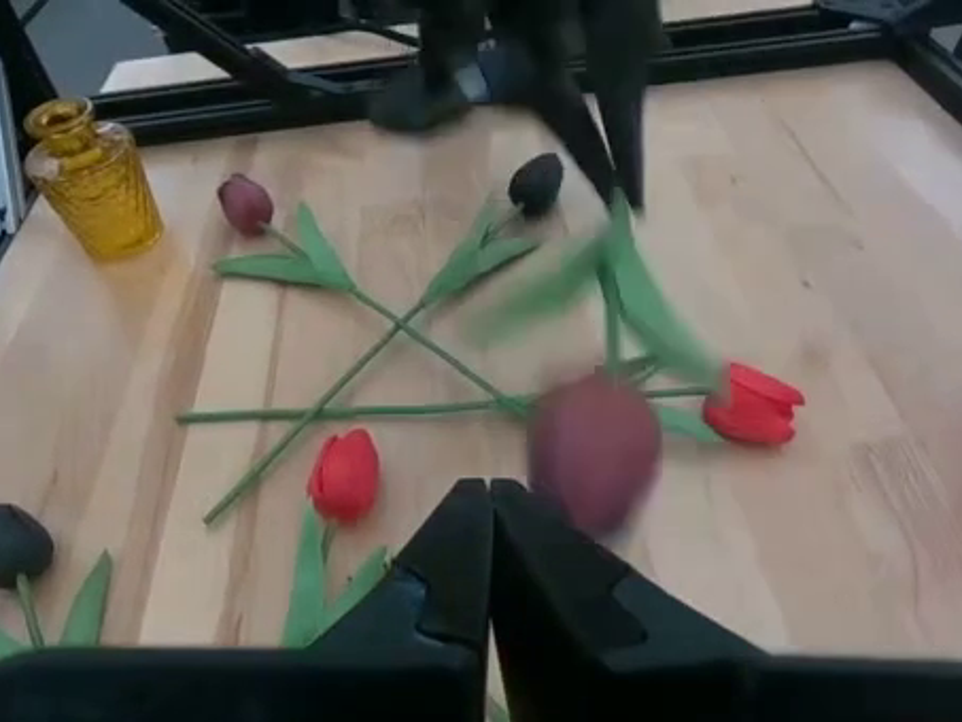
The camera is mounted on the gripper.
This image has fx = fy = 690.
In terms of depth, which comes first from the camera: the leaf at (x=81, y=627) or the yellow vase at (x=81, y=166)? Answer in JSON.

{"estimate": "leaf"}

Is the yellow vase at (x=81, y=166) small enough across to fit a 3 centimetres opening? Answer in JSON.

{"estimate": false}

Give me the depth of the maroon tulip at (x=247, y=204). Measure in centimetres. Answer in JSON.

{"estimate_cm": 48.4}

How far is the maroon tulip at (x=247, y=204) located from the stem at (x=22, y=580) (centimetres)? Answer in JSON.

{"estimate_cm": 28.0}

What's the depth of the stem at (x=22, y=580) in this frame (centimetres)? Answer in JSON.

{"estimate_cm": 32.3}

